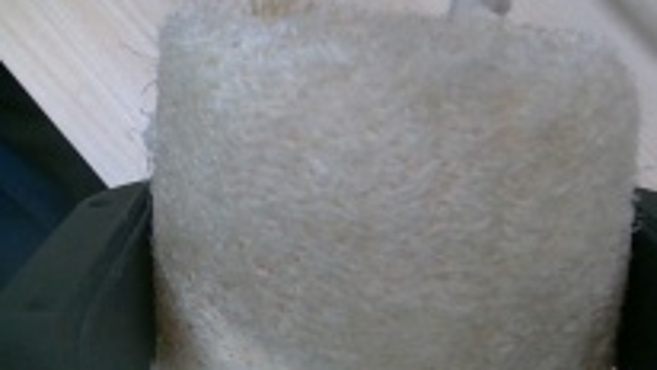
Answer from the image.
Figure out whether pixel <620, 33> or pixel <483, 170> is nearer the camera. pixel <483, 170>
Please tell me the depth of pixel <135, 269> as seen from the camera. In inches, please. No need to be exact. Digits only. 3
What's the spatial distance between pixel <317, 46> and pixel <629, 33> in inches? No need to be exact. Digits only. 7
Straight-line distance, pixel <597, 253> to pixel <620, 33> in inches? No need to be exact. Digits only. 6
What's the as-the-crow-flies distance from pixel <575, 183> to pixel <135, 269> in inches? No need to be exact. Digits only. 2
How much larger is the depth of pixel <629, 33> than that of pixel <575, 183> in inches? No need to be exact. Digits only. 5
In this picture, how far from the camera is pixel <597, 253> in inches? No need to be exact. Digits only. 3
